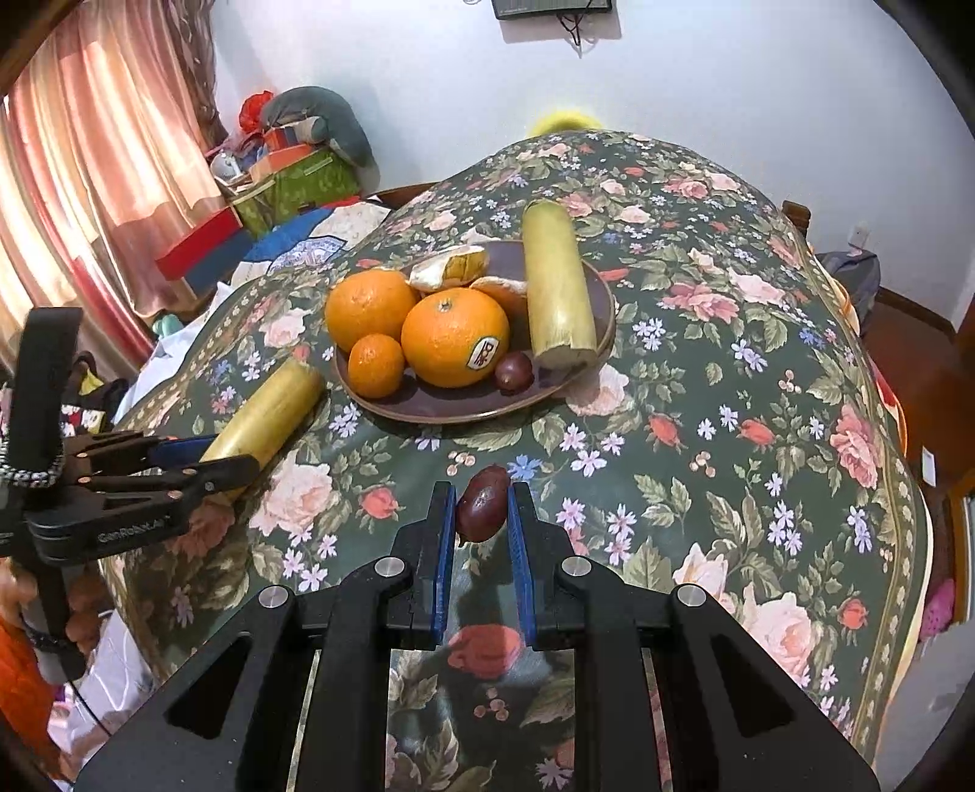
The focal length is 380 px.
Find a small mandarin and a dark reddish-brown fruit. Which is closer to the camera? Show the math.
Small mandarin: pixel (376, 366), depth: about 20.0 cm
Dark reddish-brown fruit: pixel (482, 503), depth: about 11.4 cm
Depths: 11.4 < 20.0
Closer to the camera: dark reddish-brown fruit
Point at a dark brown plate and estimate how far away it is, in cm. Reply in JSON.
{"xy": [464, 406], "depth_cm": 20.7}
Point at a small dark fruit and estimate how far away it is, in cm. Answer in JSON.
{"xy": [514, 372], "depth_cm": 19.7}
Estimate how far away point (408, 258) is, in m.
0.376
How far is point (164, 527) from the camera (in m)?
0.112
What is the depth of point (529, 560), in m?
0.079
